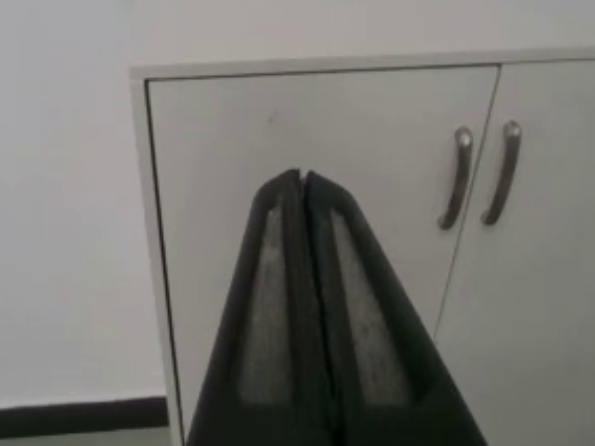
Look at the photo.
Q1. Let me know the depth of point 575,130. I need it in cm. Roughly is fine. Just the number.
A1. 50

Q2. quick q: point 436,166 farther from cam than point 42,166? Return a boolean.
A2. False

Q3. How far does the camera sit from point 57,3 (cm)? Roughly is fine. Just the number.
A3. 63

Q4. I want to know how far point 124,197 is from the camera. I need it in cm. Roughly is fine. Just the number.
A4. 78

